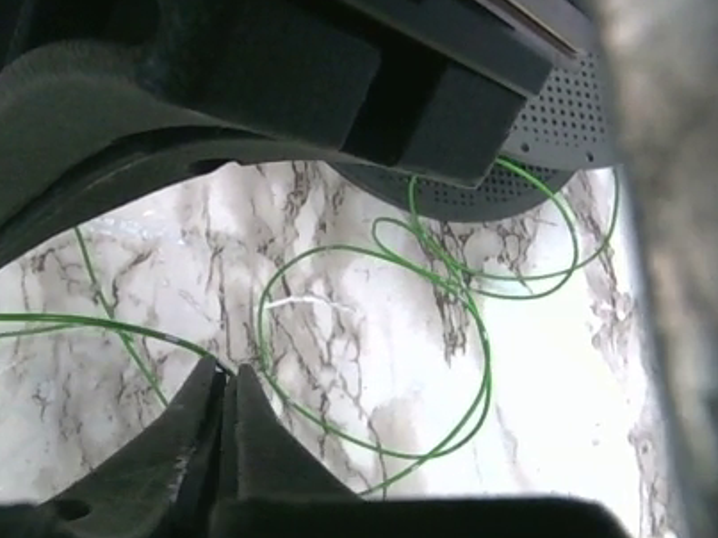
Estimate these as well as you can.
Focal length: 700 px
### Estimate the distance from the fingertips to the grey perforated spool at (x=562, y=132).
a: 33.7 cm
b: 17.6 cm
b

